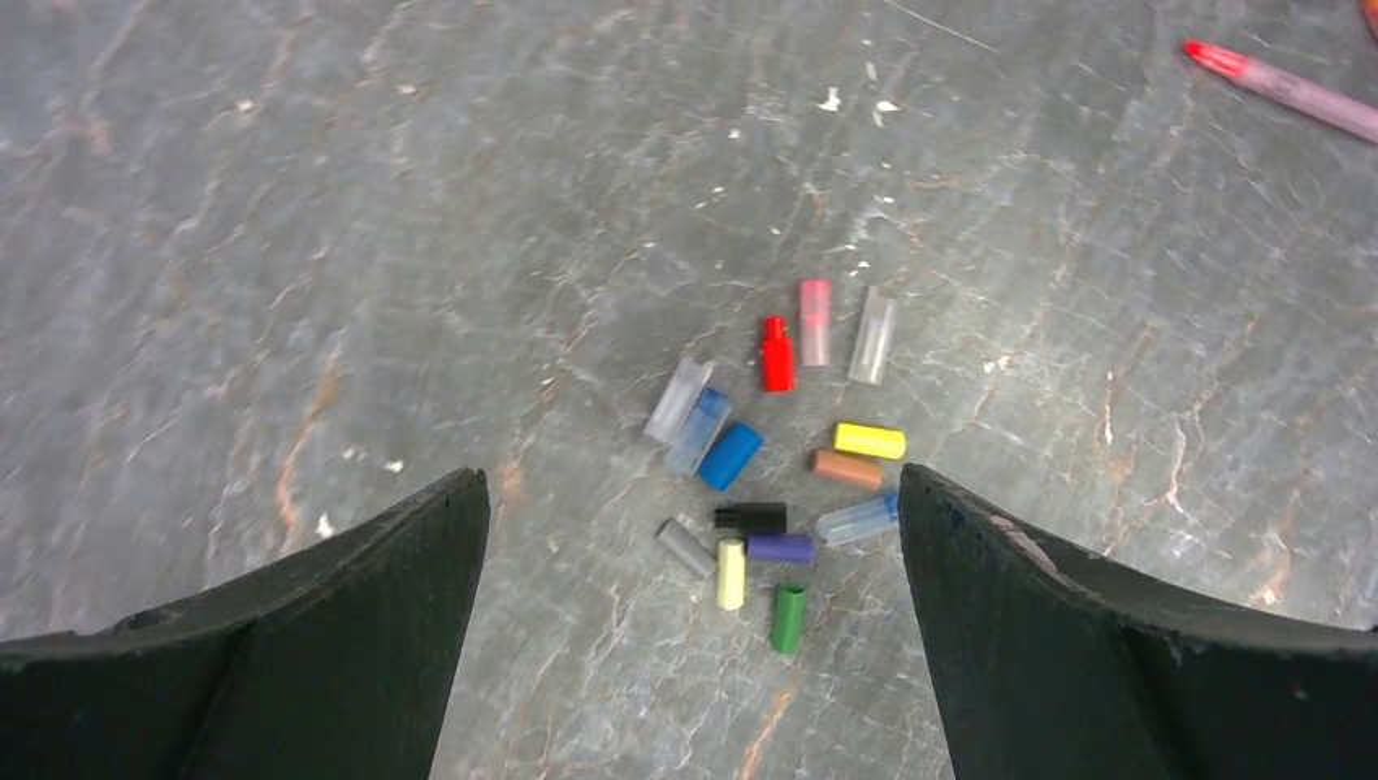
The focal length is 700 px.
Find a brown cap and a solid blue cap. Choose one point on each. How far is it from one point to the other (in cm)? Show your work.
Brown cap: at (839, 467), depth ≈ 31.8 cm
Solid blue cap: at (730, 455), depth ≈ 31.7 cm
Difference across the image ≈ 5.0 cm
Depth difference = 31.8 − 31.7 = 0.1 cm
Straight-line distance = √(difference across the image² + depth difference²) = √(5.0² + 0.1²) = 5.0 cm
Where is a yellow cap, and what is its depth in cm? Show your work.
Location: (878, 442)
Opposite edges: (836, 436), (905, 446)
Span in the image = √((905 − 836)² + (446 − 436)²) = 70 px
Real span ≈ 3.2 cm
Distance from the camera = focal length × real span ÷ span in the image = 700 × 3.2 ÷ 70 = 32.0 cm
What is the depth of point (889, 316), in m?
0.324
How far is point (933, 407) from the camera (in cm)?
32.5
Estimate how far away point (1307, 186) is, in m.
0.313
